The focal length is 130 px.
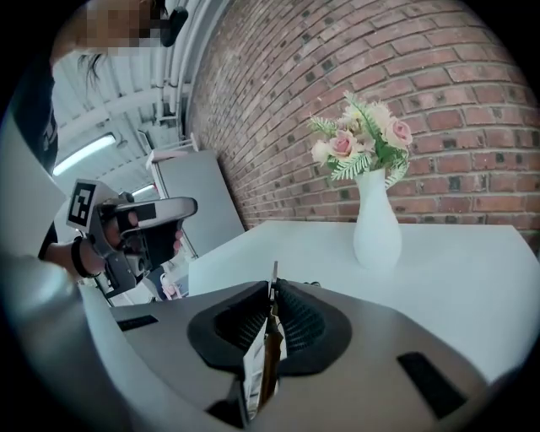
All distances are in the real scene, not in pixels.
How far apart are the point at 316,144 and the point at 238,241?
68.4cm

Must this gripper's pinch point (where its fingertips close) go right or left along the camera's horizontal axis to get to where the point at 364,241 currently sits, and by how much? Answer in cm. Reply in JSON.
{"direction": "right", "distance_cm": 19.3}

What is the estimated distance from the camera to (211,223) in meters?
1.07

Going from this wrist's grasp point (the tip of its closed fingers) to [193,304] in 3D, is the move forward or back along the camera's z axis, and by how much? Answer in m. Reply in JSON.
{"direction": "back", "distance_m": 0.051}

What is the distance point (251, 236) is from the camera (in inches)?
29.96

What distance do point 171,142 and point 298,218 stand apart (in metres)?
2.99

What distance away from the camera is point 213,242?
1083 millimetres

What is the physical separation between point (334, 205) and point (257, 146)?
549 millimetres

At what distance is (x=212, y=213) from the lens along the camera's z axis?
3.535ft

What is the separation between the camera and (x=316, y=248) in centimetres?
40.1

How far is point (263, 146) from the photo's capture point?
0.67 metres

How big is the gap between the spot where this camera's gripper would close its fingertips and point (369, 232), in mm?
222

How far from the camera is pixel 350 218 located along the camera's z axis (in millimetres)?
476

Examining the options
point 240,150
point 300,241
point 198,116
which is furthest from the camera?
point 198,116

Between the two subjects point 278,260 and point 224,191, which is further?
point 224,191

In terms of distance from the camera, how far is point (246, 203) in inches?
45.04

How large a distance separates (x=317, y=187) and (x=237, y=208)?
101.9 cm

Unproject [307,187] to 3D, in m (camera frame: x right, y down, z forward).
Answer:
(0.164, -0.134, 0.579)

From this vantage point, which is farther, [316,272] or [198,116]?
[198,116]

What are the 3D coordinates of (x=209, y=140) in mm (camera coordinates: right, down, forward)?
(-698, -845, 1216)

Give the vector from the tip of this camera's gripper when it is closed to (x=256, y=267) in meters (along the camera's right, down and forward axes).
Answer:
(-0.049, 0.123, 0.311)

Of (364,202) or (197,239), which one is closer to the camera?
(364,202)

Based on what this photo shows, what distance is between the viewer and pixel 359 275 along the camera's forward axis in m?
0.23

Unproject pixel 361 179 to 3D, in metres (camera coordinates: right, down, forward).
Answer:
(0.153, -0.064, 0.190)

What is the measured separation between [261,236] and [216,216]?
0.61 metres

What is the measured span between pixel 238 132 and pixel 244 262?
841mm

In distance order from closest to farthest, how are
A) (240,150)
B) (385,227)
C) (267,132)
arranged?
1. (385,227)
2. (267,132)
3. (240,150)
